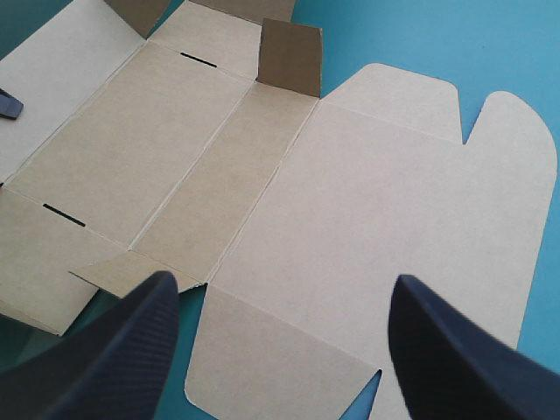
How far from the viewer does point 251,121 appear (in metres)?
0.549

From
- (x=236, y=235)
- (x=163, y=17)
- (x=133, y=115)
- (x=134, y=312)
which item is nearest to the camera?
(x=134, y=312)

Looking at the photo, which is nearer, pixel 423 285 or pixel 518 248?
pixel 423 285

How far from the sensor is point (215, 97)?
1.882 feet

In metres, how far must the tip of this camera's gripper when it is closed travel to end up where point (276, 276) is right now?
0.319

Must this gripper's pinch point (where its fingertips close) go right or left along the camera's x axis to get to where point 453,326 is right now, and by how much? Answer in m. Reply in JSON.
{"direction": "right", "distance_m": 0.035}

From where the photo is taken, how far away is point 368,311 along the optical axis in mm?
414

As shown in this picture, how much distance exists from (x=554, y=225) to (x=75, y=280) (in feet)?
1.617

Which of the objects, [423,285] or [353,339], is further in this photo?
[353,339]

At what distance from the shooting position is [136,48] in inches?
25.16

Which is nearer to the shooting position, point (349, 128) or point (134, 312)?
point (134, 312)

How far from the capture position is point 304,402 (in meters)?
0.375

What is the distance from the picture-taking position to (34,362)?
0.075 m

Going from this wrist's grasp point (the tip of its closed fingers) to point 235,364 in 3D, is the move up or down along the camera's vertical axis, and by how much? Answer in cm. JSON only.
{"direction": "down", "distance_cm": 12.6}

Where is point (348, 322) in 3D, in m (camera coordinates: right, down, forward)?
(0.066, 0.125, 0.409)

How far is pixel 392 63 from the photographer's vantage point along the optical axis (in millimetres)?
589

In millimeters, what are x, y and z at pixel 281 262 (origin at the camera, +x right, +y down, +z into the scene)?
(2, 74, 444)

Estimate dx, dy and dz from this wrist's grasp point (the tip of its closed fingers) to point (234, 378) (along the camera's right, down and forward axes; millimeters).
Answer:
(-41, 136, 266)

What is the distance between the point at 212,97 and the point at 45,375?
1.735ft

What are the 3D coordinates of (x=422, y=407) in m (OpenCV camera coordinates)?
(0.032, 0.049, 0.099)

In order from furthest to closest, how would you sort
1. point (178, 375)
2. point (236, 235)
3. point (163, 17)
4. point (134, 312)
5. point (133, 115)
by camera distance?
1. point (163, 17)
2. point (133, 115)
3. point (236, 235)
4. point (178, 375)
5. point (134, 312)

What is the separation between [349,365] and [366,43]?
1.417ft

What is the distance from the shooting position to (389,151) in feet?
1.681

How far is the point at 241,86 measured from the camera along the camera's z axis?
22.96 inches

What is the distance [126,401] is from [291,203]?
0.398 meters

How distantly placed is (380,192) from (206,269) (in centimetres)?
20.7

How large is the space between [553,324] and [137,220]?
1.388 feet
